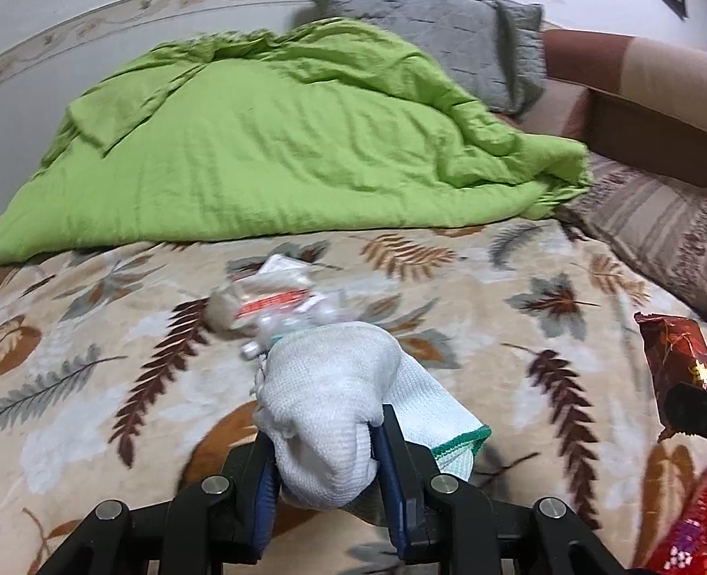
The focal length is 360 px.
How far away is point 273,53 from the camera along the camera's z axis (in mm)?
748

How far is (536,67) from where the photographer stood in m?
0.78

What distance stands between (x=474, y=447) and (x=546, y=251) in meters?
0.52

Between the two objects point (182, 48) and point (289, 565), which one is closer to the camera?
point (289, 565)

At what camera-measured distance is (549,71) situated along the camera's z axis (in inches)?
33.56

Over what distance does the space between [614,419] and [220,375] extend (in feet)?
1.22

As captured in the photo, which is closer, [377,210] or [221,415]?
[221,415]

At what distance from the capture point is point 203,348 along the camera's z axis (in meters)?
0.33

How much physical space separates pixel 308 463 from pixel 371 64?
2.693 ft

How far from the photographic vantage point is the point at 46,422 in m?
0.22

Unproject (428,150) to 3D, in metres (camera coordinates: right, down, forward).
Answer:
(0.157, -0.286, 0.703)

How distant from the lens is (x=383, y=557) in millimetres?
171

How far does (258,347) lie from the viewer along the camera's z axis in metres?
0.33

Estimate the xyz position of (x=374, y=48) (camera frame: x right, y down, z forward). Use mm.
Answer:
(55, -542, 685)

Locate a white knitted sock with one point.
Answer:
[333,395]

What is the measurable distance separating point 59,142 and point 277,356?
86.3 cm

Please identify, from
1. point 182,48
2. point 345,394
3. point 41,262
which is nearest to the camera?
point 345,394

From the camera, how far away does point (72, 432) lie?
22.0 centimetres
